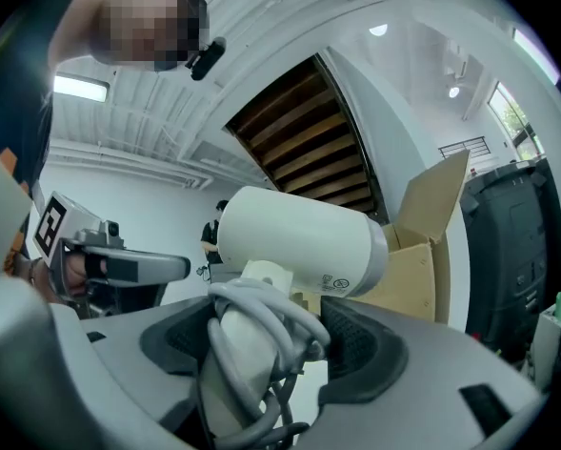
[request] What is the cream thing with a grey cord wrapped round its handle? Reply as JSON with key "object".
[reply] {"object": "hair dryer"}
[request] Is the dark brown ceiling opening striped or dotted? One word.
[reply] Striped
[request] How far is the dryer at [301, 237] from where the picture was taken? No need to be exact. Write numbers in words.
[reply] nine centimetres
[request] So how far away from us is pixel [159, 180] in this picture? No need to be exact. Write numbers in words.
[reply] one hundred eighty-six centimetres
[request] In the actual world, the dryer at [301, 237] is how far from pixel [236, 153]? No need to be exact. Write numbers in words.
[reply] two hundred twenty centimetres
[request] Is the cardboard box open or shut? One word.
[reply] Open
